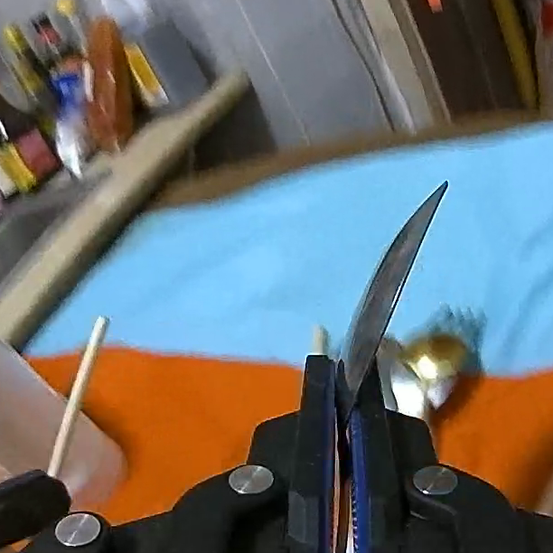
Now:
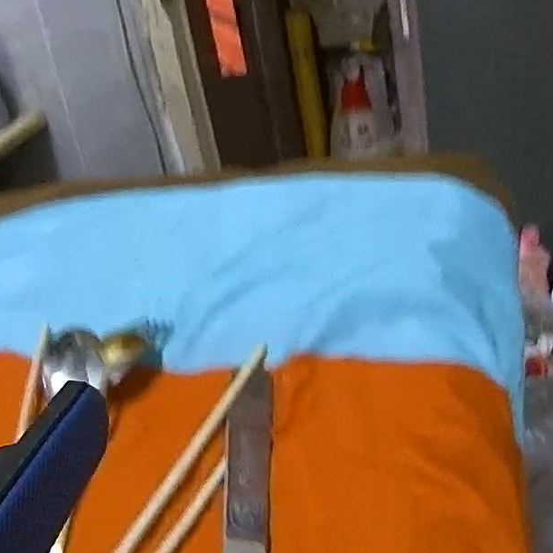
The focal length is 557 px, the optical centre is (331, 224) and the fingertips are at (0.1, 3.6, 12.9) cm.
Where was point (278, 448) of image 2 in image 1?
out of view
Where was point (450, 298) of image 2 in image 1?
out of view
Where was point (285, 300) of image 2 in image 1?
out of view
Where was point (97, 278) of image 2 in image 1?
[366, 263]
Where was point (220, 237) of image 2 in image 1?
[517, 202]
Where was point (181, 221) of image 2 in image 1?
[461, 186]
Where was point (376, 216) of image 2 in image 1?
out of view
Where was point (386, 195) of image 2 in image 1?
out of view
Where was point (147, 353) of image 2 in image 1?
[467, 359]
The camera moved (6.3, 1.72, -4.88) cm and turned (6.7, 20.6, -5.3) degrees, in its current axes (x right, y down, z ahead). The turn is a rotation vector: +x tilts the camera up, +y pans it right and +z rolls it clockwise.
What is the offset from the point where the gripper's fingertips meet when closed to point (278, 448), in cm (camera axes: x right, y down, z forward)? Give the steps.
In image 1: out of view, so can't triangulate
Depth ≈ 22.3 cm
Right of the camera ≈ -2.3 cm
Down from the camera ≈ 9.5 cm
Offset = (right, down, depth) − fingertips = (-2.3, 9.5, 22.3) − (0.1, 3.6, 12.9) = (-2.4, 5.9, 9.4) cm
Would closing now pinch that exact spot? no
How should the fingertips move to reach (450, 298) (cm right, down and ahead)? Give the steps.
In image 1: out of view, so can't triangulate
Depth ≈ 28.3 cm
Right of the camera ≈ 6.2 cm
Down from the camera ≈ 3.8 cm
Offset = (right, down, depth) − fingertips = (6.2, 3.8, 28.3) − (0.1, 3.6, 12.9) = (6.1, 0.2, 15.4) cm
Would closing now pinch that exact spot? no
